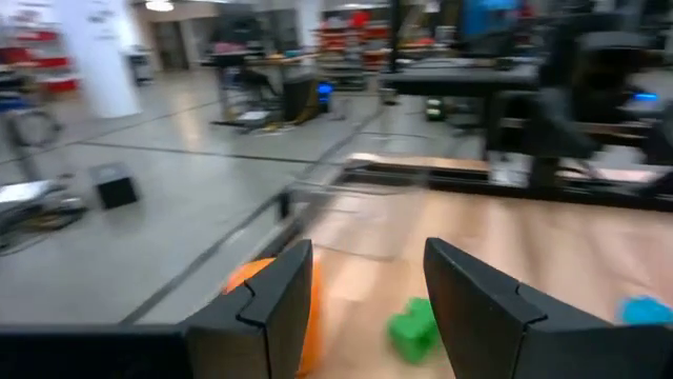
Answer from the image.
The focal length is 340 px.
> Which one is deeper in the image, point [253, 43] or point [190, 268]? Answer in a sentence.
In terms of distance to the camera, between point [190, 268] and point [253, 43] the larger belongs to point [253, 43].
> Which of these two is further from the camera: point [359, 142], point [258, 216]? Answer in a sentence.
From the camera's viewpoint, the farther of point [359, 142] and point [258, 216] is point [359, 142].
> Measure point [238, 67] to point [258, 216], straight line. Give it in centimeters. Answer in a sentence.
In the real scene, point [238, 67] and point [258, 216] are separated by 255 cm, point to point.
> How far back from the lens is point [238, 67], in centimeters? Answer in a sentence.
The range from the camera to point [238, 67] is 411 cm.
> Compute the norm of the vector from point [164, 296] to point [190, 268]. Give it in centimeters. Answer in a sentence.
A string stretched from point [164, 296] to point [190, 268] would measure 21 cm.
